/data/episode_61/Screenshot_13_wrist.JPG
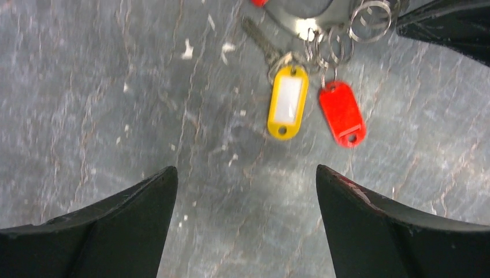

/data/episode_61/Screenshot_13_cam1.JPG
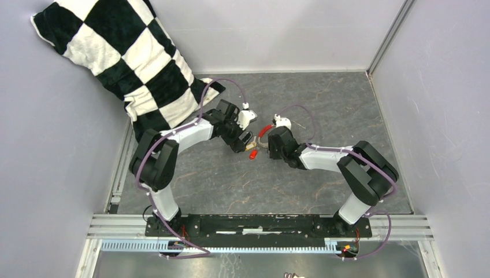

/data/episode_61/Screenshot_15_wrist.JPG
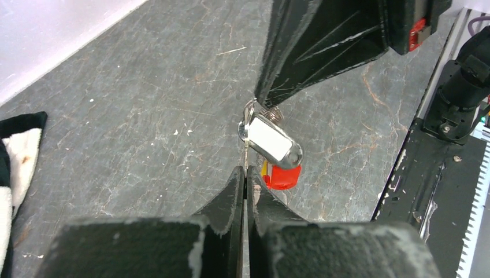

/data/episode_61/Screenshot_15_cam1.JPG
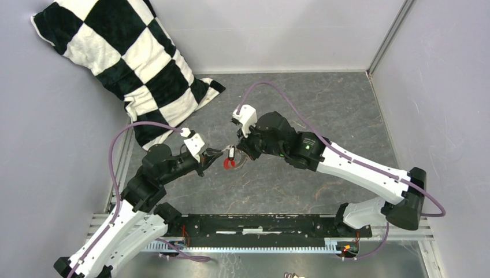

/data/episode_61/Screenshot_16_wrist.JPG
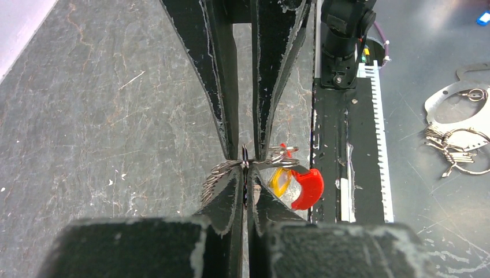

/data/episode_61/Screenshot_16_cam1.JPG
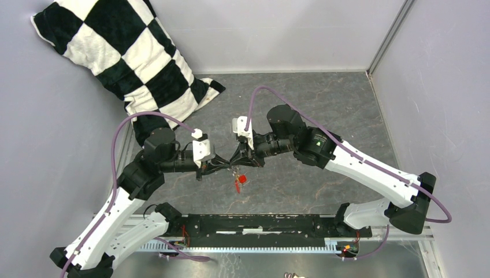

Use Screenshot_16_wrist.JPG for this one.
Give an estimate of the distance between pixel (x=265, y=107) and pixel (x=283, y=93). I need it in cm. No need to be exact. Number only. 41
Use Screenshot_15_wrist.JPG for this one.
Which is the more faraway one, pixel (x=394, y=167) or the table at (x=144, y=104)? table at (x=144, y=104)
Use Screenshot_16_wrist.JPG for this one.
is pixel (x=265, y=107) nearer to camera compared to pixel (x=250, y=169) Yes
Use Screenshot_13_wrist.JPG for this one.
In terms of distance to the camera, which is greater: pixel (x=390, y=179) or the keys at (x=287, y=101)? pixel (x=390, y=179)
